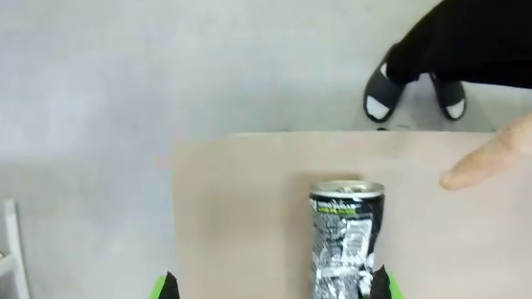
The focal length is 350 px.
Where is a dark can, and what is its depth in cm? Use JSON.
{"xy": [346, 260], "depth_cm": 21.8}
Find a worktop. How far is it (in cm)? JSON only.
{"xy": [231, 242], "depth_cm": 26.3}
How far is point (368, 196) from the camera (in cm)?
20.8
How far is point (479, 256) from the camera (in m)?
0.256
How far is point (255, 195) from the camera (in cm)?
25.8
